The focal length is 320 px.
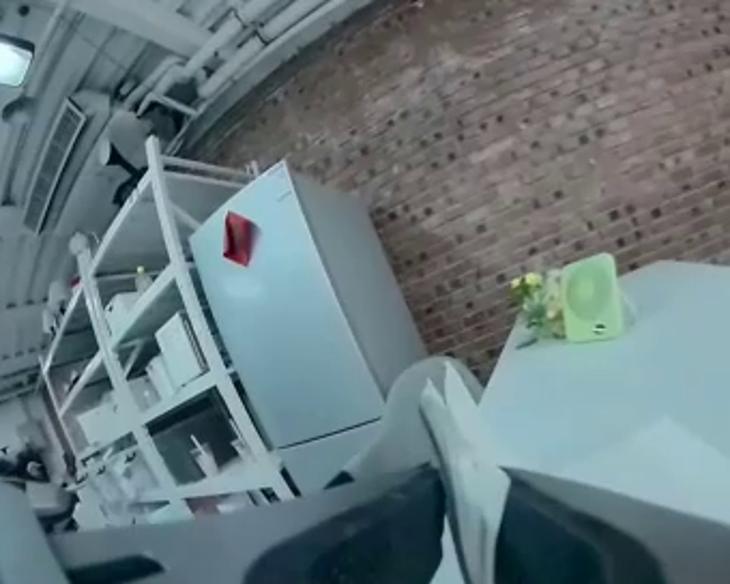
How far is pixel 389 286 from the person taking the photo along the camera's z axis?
54.65 inches

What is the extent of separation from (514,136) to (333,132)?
91.4 centimetres

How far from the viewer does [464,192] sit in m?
1.366

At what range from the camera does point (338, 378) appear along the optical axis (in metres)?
1.011

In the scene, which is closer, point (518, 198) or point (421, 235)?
point (518, 198)

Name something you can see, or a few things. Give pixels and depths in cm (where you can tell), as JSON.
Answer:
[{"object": "thin cover", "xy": [462, 479]}, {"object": "flat page", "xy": [701, 479], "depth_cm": 13.0}]

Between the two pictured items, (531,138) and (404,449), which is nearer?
(404,449)

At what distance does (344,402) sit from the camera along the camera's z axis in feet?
3.318

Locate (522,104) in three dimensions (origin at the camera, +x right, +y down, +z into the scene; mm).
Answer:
(642, -847, 1204)

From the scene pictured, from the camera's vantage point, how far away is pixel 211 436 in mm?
1657

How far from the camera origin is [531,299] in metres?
0.687

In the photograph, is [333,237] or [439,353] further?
[439,353]

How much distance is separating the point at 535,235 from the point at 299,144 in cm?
132.8

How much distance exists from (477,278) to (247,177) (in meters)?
1.328

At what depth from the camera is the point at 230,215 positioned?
3.728ft

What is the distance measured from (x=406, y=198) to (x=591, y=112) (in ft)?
3.022

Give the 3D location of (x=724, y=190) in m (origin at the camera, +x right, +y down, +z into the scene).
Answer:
(1.460, -0.475, 0.799)

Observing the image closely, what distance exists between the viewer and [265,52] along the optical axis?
5.237 feet
